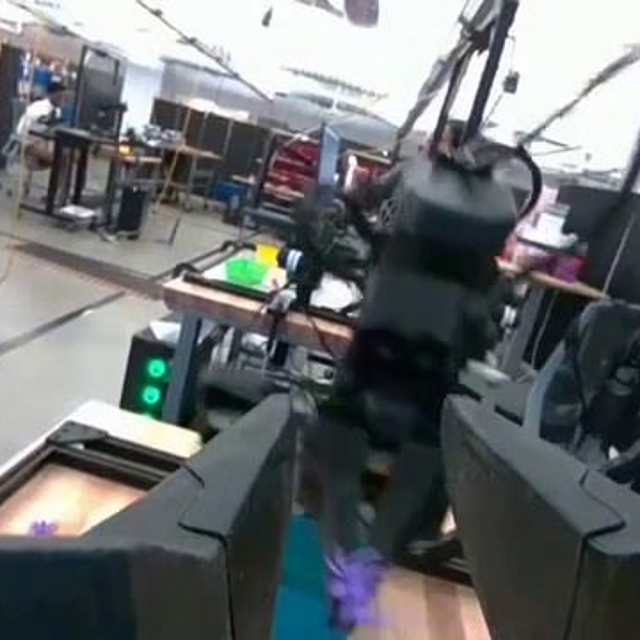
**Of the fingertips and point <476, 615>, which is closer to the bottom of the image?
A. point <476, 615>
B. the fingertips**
A

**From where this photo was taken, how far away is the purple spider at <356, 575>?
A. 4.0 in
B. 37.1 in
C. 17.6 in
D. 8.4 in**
D

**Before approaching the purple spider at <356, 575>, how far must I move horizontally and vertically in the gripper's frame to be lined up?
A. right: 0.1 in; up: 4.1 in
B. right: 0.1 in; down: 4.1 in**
B

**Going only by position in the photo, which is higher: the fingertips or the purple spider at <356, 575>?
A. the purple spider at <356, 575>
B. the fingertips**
B

